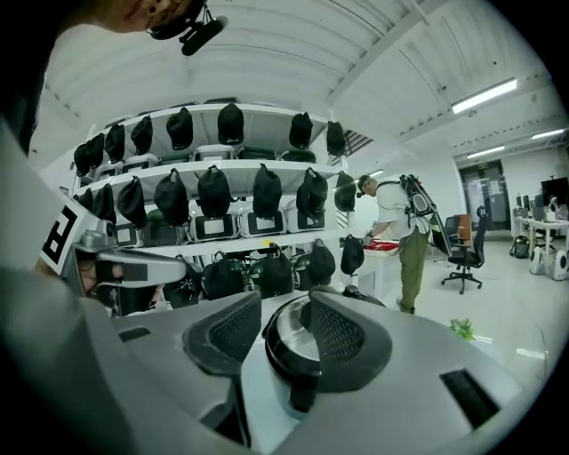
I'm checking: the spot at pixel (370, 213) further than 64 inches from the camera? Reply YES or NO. YES
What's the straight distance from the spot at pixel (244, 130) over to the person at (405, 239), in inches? 63.9 inches
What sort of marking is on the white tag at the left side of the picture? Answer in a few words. Black blocky square marker pattern
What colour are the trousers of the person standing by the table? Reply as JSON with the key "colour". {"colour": "green"}
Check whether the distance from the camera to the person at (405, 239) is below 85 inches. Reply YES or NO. YES
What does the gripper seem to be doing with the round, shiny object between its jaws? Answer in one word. Grasping
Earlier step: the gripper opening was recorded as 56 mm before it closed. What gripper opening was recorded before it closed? The gripper opening was recorded as 56 mm.
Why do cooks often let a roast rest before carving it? Resting lets the juices settle back through the meat, so less runs out when it is cut.
